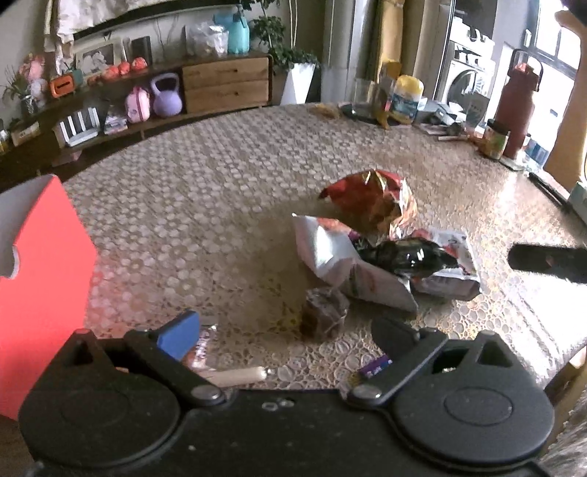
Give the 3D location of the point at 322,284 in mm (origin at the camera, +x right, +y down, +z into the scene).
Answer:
(30, 30, 238)

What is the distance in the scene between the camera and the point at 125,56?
1.122m

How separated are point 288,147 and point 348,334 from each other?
308mm

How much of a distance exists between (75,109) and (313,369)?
184.9 cm

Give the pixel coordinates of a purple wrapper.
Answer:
(376, 365)

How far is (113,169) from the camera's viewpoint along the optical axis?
36.9cm

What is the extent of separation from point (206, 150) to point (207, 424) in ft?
1.375

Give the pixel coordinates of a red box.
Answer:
(40,279)

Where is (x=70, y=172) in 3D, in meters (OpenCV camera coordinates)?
(-1.341, -0.483, 1.243)

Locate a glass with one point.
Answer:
(363,95)

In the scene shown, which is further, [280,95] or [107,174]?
[280,95]

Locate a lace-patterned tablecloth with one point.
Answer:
(206, 191)

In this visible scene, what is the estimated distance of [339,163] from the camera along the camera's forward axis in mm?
383

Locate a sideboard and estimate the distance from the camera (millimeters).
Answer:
[224,83], 1289 millimeters

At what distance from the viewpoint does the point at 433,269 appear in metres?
0.178

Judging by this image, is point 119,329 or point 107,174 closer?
point 119,329

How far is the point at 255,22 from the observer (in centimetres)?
120.6

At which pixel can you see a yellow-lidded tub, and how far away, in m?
[405,97], 0.475 m

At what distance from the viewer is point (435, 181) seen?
370 mm

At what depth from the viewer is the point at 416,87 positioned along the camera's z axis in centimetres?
45.5

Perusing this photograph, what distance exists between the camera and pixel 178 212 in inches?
11.77

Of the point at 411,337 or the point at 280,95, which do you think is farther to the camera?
the point at 280,95

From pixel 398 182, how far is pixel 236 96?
1.455 m
